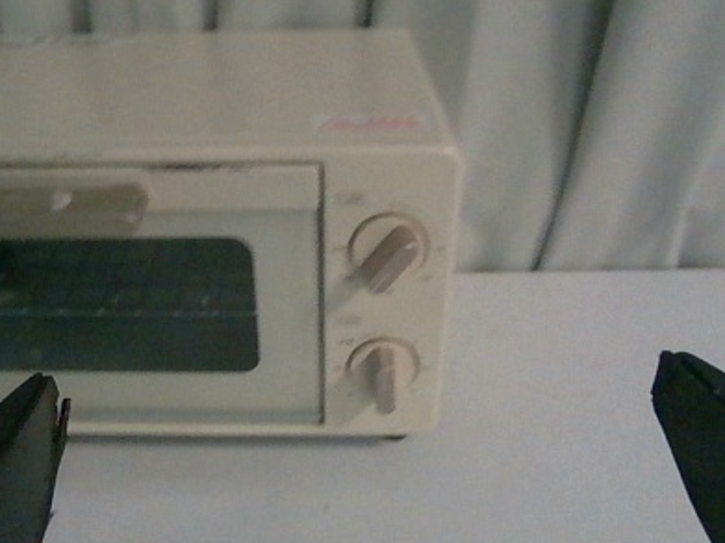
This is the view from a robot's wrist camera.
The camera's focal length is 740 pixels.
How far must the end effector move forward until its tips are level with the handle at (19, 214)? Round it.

Roughly 8 in

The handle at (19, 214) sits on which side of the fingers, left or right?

Left

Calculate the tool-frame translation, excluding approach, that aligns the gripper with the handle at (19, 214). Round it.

5 in left, 4 in down

